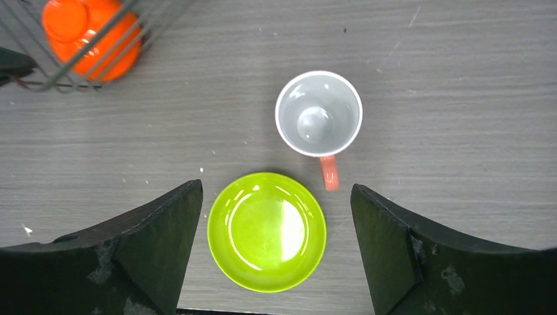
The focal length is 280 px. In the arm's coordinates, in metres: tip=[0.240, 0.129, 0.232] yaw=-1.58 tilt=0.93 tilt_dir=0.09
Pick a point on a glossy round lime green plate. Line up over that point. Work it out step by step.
Glossy round lime green plate: pixel (265, 226)
Where the gripper would land: (300, 179)
Error right in the image ≈ -0.043 m
Error up in the image ≈ -0.061 m
Image right, in the arm's axes = (cos(yaw), sin(yaw)) = (cos(-1.58), sin(-1.58)) = (-0.009, -1.000)
Image up, in the arm's axes = (-sin(yaw), cos(yaw)) = (1.000, -0.009)
Move = error right * image right + error up * image up = -0.043 * (-0.009, -1.000) + (-0.061) * (1.000, -0.009) = (-0.061, 0.044) m
Goal = tip + move = (0.240, 0.129) + (-0.061, 0.044) = (0.179, 0.173) m
Length of the move = sqrt((-0.061)^2 + 0.044^2) = 0.075 m
Lined up already (within 0.02 m)? 0.075 >= 0.02, so no
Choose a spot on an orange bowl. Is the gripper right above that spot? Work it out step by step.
Orange bowl: pixel (74, 18)
Where the gripper would land: (300, 179)
Error right in the image ≈ -0.245 m
Error up in the image ≈ 0.178 m
Image right, in the arm's axes = (cos(yaw), sin(yaw)) = (cos(-1.58), sin(-1.58)) = (-0.009, -1.000)
Image up, in the arm's axes = (-sin(yaw), cos(yaw)) = (1.000, -0.009)
Move = error right * image right + error up * image up = -0.245 * (-0.009, -1.000) + 0.178 * (1.000, -0.009) = (0.180, 0.243) m
Goal = tip + move = (0.240, 0.129) + (0.180, 0.243) = (0.420, 0.372) m
Length of the move = sqrt(0.180^2 + 0.243^2) = 0.302 m
Lined up (within 0.02 m)? 0.302 >= 0.02, so no
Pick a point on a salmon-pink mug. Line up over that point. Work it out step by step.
Salmon-pink mug: pixel (318, 109)
Where the gripper would land: (300, 179)
Error right in the image ≈ 0.023 m
Error up in the image ≈ 0.088 m
Image right, in the arm's axes = (cos(yaw), sin(yaw)) = (cos(-1.58), sin(-1.58)) = (-0.009, -1.000)
Image up, in the arm's axes = (-sin(yaw), cos(yaw)) = (1.000, -0.009)
Move = error right * image right + error up * image up = 0.023 * (-0.009, -1.000) + 0.088 * (1.000, -0.009) = (0.088, -0.024) m
Goal = tip + move = (0.240, 0.129) + (0.088, -0.024) = (0.328, 0.105) m
Length of the move = sqrt(0.088^2 + (-0.024)^2) = 0.091 m
Lined up already (within 0.02 m)? 0.091 >= 0.02, so no
